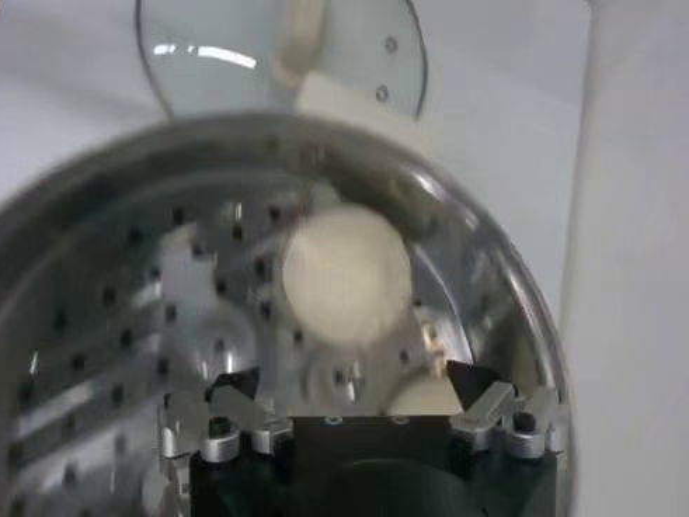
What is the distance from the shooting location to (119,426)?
22.9cm

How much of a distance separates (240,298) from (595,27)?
1.950ft

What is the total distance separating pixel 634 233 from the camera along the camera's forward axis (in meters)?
0.473

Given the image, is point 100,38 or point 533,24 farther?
point 533,24

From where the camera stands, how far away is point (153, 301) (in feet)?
0.802

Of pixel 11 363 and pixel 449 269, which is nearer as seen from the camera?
pixel 11 363

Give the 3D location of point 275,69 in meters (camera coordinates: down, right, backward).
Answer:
(-0.180, -0.066, -0.443)

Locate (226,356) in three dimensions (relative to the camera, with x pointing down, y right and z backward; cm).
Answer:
(5.4, -6.5, -25.3)

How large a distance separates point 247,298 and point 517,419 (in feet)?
0.519

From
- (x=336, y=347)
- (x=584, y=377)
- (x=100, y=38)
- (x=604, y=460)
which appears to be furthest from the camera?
(x=584, y=377)

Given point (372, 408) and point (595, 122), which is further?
point (595, 122)

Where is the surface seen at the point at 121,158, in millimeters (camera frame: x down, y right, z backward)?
(-37, -82, -169)

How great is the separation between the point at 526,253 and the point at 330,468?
0.434 m

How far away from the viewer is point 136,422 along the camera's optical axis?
0.232m

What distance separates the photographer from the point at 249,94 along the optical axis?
16.93 inches

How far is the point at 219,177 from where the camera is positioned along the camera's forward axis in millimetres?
262

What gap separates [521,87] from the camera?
0.542 meters

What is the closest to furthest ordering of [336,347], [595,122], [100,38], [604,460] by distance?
[336,347], [100,38], [604,460], [595,122]

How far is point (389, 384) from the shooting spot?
28.2 centimetres

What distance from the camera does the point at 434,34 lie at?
51.2cm

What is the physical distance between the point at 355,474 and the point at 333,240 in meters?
0.132

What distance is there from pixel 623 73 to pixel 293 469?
1.947 feet

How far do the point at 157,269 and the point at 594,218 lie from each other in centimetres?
47.3
